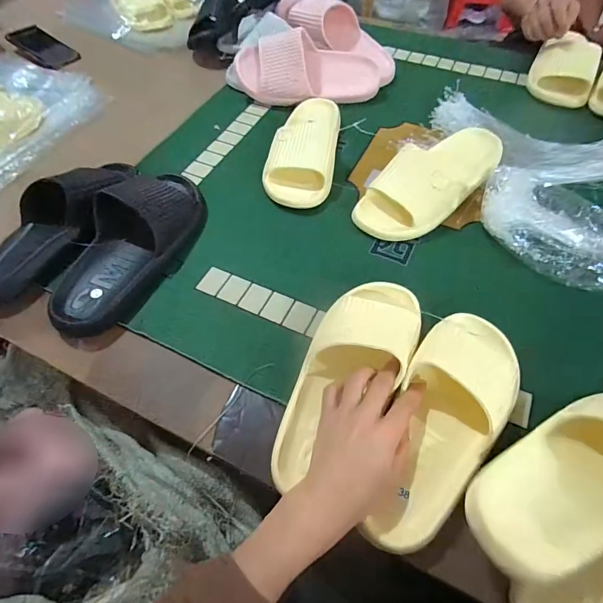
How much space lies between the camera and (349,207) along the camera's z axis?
1.882 ft

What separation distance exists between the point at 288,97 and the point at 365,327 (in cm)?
50.3

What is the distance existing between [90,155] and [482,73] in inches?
30.26

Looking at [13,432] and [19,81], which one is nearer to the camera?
[13,432]

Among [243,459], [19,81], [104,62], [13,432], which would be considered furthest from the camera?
[104,62]

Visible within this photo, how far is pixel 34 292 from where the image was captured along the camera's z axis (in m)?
0.495

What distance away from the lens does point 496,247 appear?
1.659 ft

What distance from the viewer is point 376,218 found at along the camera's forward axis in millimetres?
540

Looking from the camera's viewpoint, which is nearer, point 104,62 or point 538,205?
point 538,205

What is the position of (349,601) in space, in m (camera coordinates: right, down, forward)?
(0.054, 0.336, 0.441)

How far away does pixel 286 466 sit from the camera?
0.360 meters

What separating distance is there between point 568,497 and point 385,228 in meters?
0.351

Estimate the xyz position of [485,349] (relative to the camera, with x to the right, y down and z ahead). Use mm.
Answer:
(191, 49, 408)

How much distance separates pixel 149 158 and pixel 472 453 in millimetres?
616

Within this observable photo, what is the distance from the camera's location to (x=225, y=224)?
1.807 ft

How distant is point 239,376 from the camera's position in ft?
1.419

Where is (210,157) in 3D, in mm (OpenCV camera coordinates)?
(-153, -242, 665)

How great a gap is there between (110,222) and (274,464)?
1.220ft

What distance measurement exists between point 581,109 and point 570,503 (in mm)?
687

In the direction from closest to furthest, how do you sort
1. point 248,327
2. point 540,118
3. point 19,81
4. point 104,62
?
1. point 248,327
2. point 540,118
3. point 19,81
4. point 104,62

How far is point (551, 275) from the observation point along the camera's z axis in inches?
19.16

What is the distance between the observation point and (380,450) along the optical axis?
33.2 cm

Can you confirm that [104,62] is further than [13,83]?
Yes
